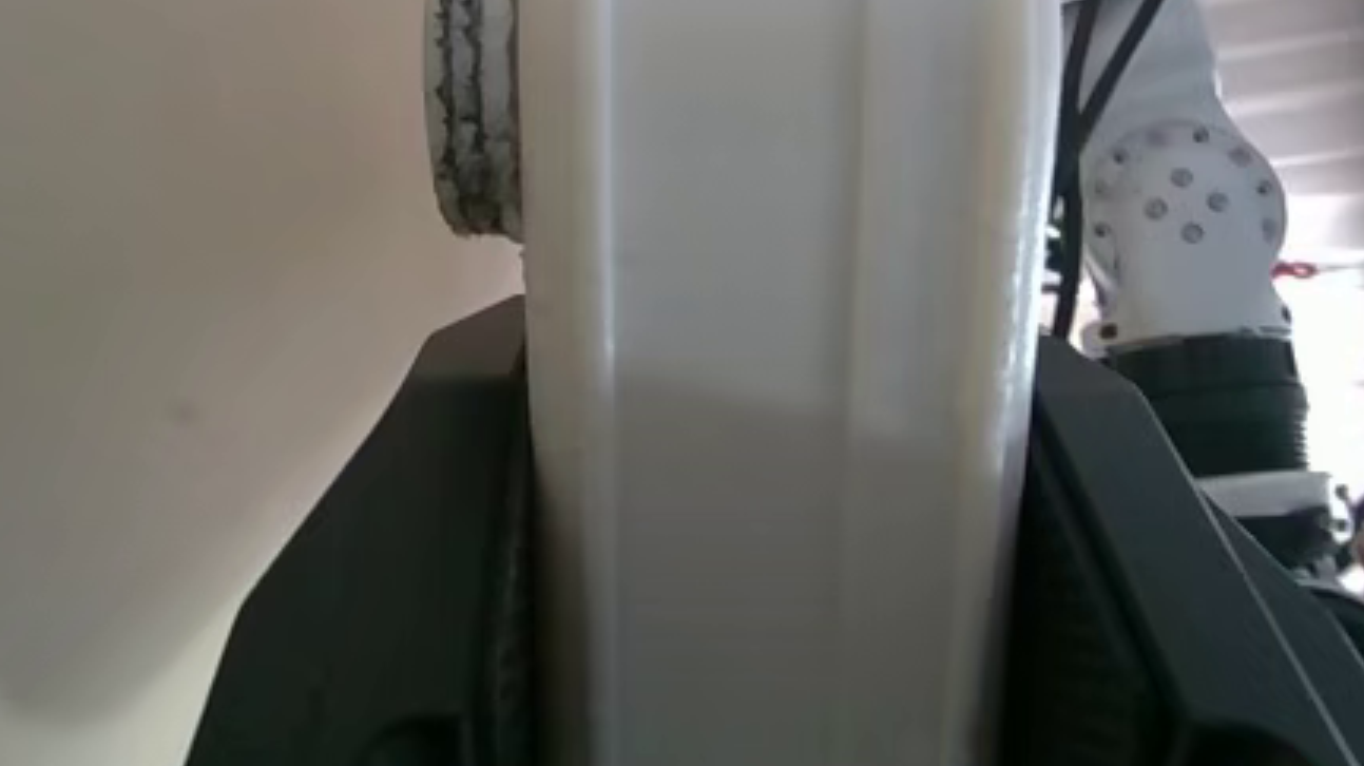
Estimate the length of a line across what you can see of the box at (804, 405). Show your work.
Physical size ≈ 2.6 cm
Edges: (533, 405), (1030, 405)
Size in pixels = 1030 − 533 = 497 px
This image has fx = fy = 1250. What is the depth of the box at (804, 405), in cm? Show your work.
Depth = focal length × physical size ÷ size in pixels = 1250 × 2.6 ÷ 497 = 6.5 cm
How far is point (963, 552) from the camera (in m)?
0.07
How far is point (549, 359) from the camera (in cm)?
6.6
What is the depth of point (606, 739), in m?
0.07
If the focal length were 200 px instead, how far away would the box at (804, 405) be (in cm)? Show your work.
Depth = focal length × physical size ÷ size in pixels = 200 × 2.6 ÷ 497 = 1.0 cm
